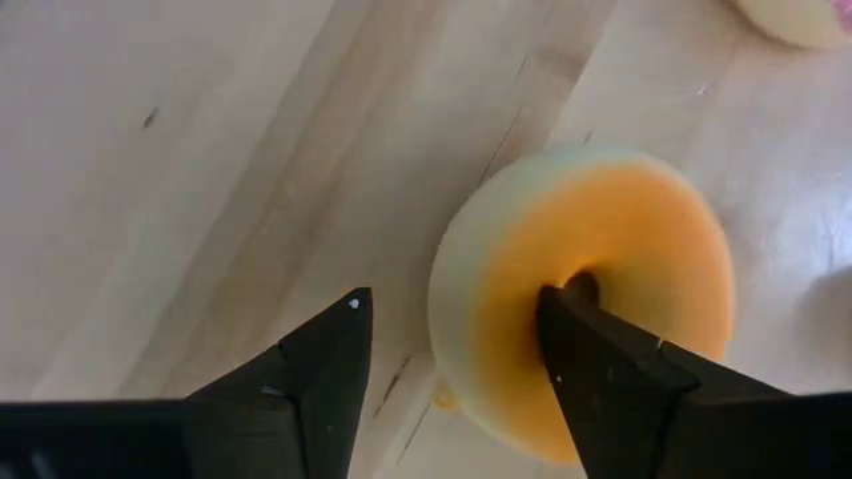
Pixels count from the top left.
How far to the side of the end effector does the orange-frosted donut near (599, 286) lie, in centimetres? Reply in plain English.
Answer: The left-right offset of the orange-frosted donut near (599, 286) with respect to the end effector is 4 centimetres right.
